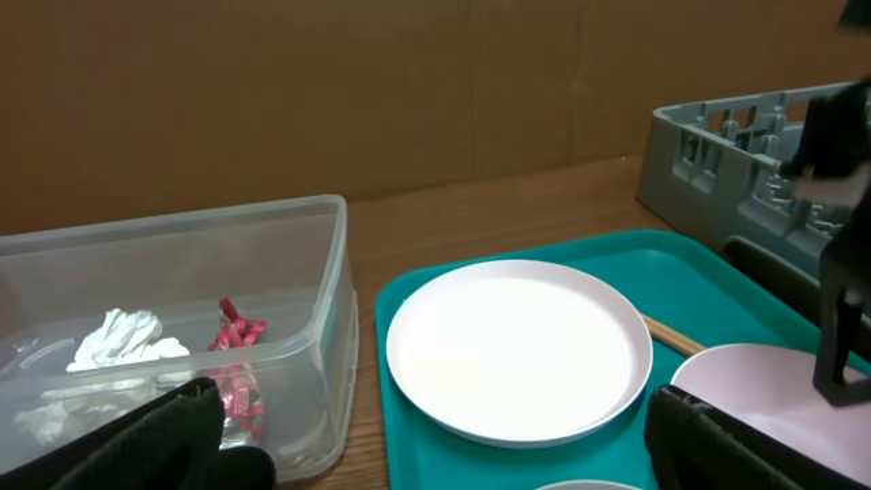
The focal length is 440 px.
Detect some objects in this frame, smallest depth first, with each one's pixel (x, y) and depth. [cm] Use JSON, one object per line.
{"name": "red foil wrapper", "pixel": [238, 387], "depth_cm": 21.7}
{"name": "white plate", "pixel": [770, 391], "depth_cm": 24.2}
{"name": "crumpled white tissue", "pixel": [123, 338], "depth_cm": 29.9}
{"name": "wooden stick", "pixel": [675, 340], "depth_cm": 31.8}
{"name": "white plate", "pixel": [505, 353], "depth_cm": 33.2}
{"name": "clear plastic bin", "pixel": [283, 263], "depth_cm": 38.5}
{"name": "teal tray", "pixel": [674, 279], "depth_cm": 38.9}
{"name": "gray dish rack", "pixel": [709, 168], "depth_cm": 41.5}

